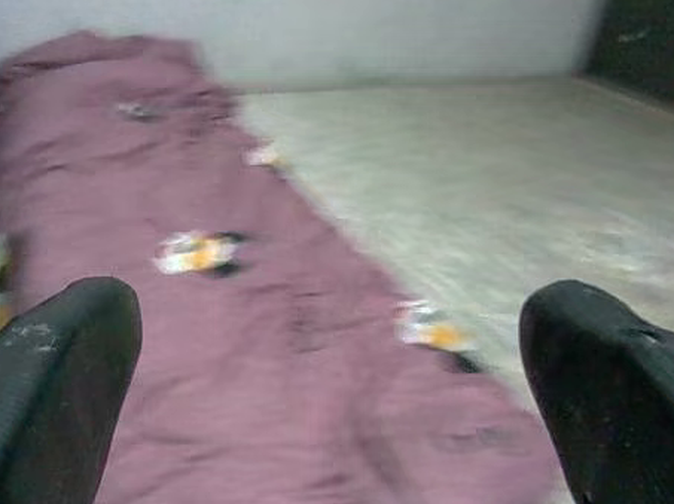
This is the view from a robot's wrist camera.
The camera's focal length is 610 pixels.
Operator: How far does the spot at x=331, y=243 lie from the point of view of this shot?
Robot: Around 86.7 cm.
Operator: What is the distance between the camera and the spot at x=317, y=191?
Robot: It's roughly 106.4 cm from the lens.
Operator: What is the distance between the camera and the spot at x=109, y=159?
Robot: Somewhere near 97.7 cm.
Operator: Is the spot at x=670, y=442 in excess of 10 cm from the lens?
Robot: no
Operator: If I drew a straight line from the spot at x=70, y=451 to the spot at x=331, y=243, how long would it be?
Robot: Looks like 79.8 cm.
